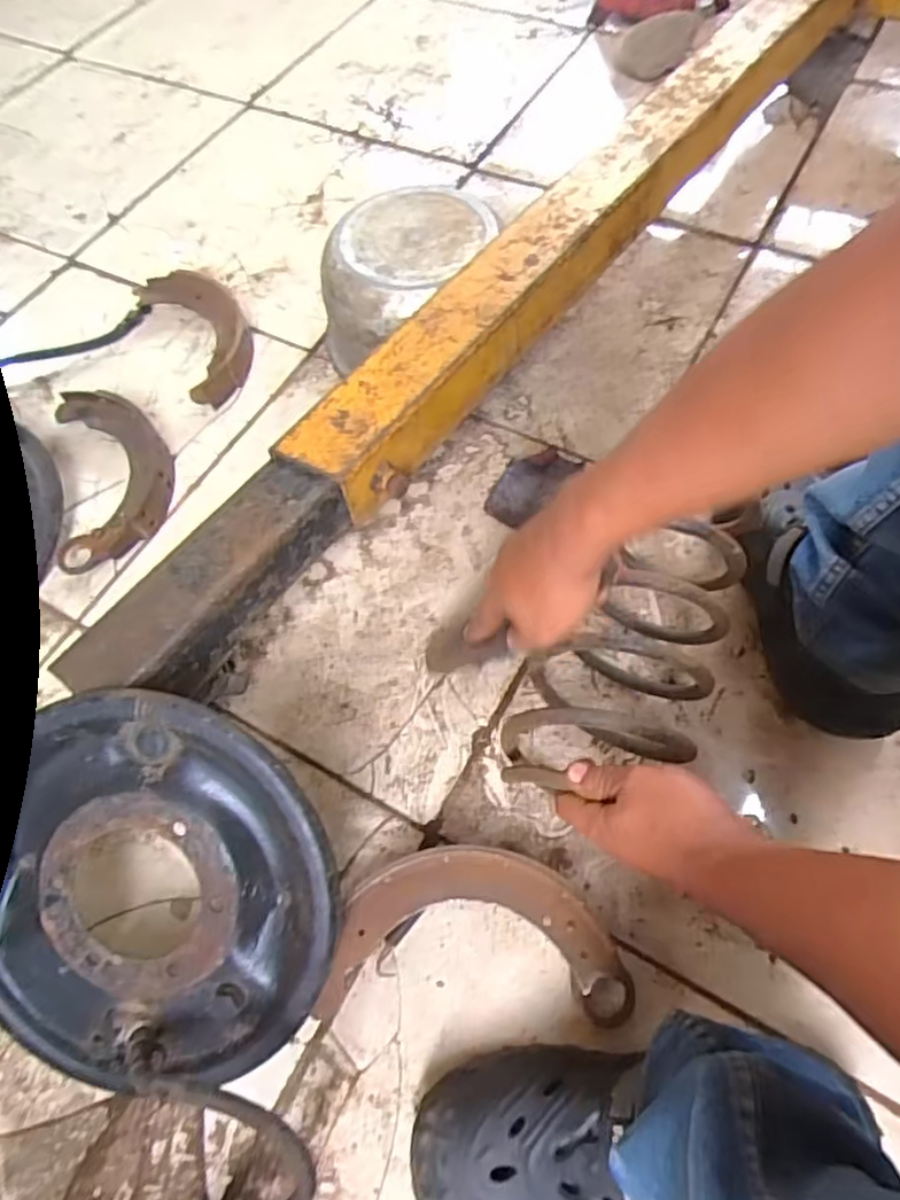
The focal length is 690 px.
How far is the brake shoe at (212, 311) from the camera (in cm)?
82.0
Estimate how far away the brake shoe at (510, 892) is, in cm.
51.0
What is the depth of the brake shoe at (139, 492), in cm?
73.2
